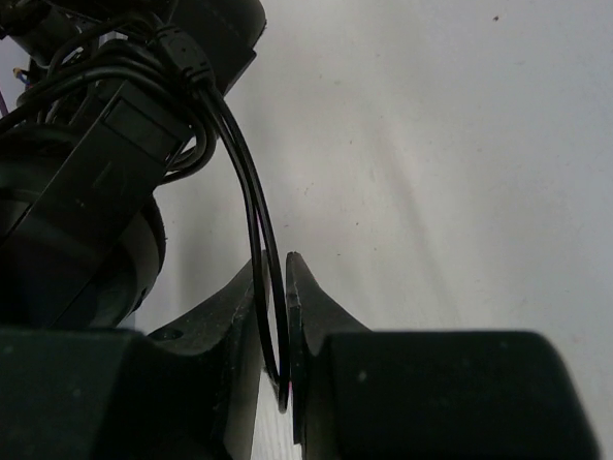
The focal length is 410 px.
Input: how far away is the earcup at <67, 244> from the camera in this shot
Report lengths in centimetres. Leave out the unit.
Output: 11.1
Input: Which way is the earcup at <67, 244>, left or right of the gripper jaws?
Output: left
